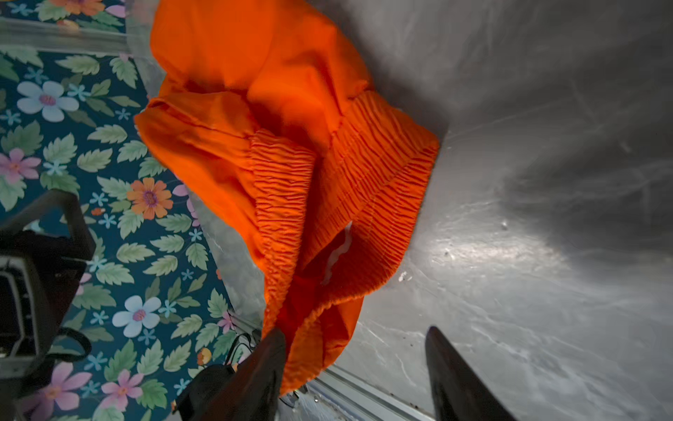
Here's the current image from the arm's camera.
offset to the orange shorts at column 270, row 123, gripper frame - Left 6.1 cm; up 5.8 cm; forward 12.7 cm
